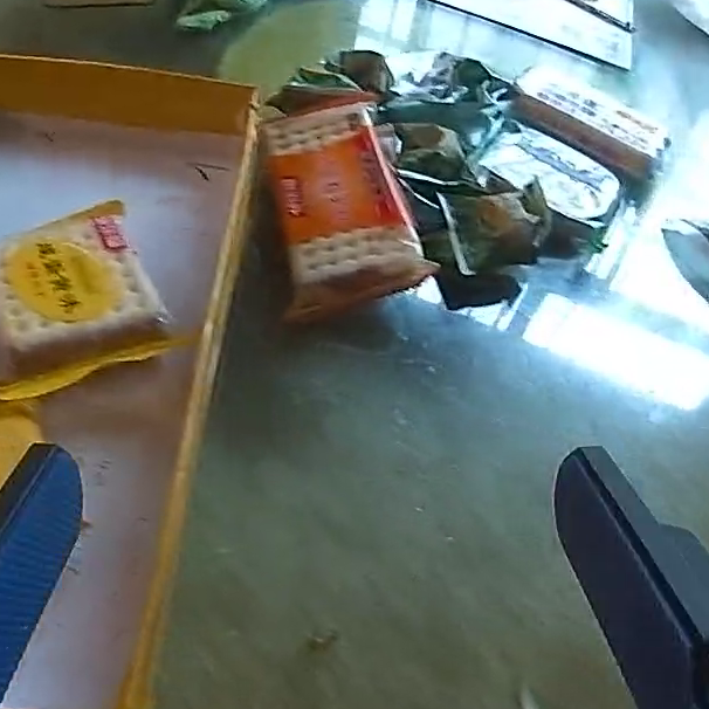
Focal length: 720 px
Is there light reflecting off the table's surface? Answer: Yes, there is.
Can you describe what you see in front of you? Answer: A shiny greenish table holds a shallow yellow-edged box on the left, with a yellow-wrapped snack inside it. Just outside the box, an orange-and-red packet of crackers leans by a pile of dark, crinkly wrapped items. Two dark gripper jaws reach in from the lower corners.
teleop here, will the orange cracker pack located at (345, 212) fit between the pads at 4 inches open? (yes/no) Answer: Yes.
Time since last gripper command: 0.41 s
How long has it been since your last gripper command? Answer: It has been 0.41 s since my last gripper command.
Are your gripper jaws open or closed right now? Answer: They're open.
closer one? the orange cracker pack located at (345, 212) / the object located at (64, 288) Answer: The object located at (64, 288).
